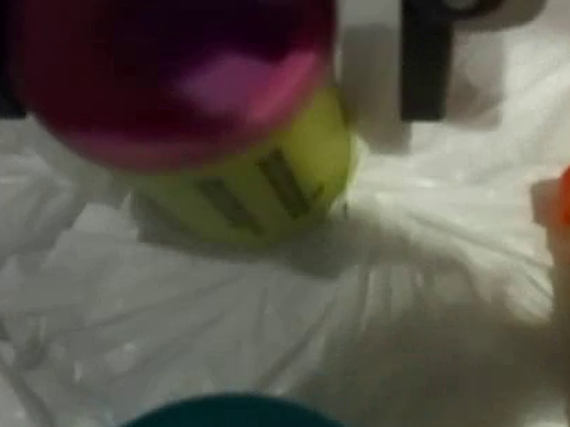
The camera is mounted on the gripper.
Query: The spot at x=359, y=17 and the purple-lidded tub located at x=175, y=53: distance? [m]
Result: ~0.067 m
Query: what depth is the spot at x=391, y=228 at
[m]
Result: About 0.192 m from the camera.
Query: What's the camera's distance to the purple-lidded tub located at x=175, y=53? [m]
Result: 0.149 m, roughly.
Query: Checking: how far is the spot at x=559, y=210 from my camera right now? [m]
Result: Approximately 0.175 m.
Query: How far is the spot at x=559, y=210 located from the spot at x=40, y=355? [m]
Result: The distance is about 0.096 m.
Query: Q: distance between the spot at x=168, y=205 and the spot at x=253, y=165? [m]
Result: Roughly 0.024 m.
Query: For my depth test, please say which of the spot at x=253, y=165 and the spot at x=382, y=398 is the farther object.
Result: The spot at x=382, y=398 is the more distant one.
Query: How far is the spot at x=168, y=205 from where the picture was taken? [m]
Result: Estimated at 0.173 m.
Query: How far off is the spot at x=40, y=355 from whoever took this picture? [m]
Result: Roughly 0.188 m from the viewpoint.
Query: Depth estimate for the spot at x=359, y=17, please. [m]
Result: Around 0.207 m.
